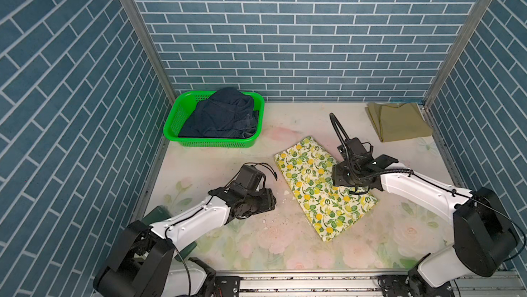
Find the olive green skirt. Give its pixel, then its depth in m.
(403, 121), 1.154 m
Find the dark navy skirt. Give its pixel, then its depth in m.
(229, 113), 1.109 m
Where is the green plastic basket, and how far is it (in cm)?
(182, 103), 113.0 cm
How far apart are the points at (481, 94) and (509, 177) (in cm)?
29.2
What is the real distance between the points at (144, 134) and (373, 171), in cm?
86.2
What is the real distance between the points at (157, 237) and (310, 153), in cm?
65.3
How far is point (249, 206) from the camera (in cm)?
73.1
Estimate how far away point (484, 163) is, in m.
0.915
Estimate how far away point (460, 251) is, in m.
0.476
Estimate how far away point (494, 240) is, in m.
0.458
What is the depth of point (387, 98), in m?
1.281
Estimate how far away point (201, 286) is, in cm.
63.2
